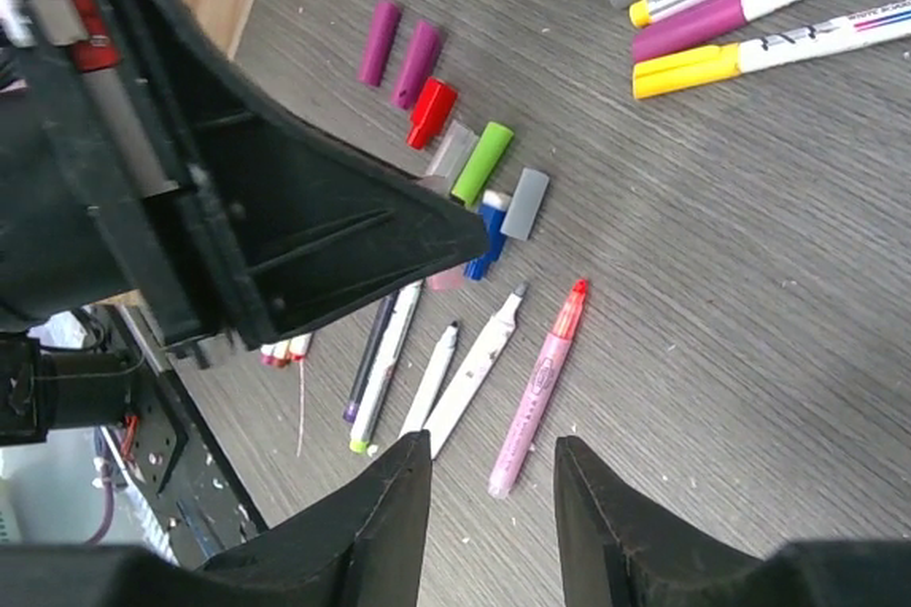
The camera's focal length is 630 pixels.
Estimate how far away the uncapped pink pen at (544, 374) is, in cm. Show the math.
Physical size: about 10.7 cm
Opposite edges: (496, 497), (583, 279)
Apparent size = sqrt((583 - 496)^2 + (497 - 279)^2) = 235 px
Distance = focal length * physical size / apparent size = 630 * 10.7 / 235 = 28.7 cm
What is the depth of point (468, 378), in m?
0.295
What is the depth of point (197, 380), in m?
0.476
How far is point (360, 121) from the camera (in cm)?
35.3
